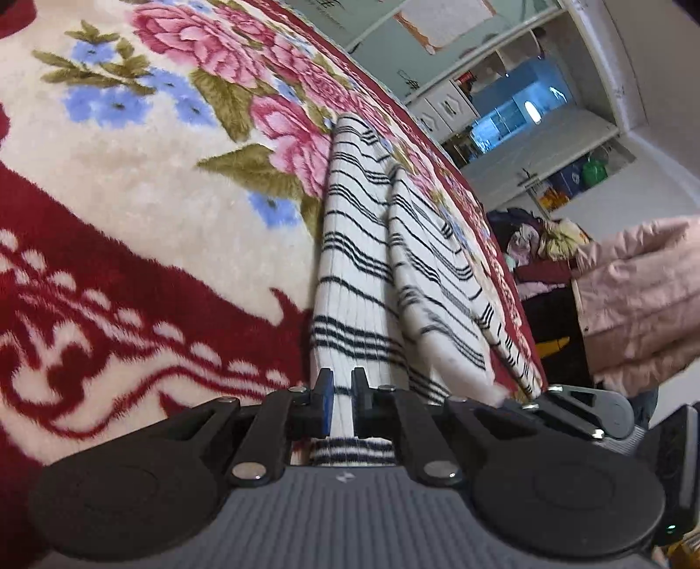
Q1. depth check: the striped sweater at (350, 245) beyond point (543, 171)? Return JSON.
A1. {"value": false}

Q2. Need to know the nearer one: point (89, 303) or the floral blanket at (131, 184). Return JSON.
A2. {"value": "point (89, 303)"}

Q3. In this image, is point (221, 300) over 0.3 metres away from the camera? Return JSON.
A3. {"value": false}

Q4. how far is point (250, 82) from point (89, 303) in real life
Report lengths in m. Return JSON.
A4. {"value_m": 0.368}

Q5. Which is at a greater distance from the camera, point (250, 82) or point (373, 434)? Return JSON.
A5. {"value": "point (250, 82)"}

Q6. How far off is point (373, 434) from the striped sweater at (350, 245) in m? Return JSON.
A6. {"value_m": 0.208}

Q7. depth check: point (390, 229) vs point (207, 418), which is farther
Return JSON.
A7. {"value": "point (390, 229)"}

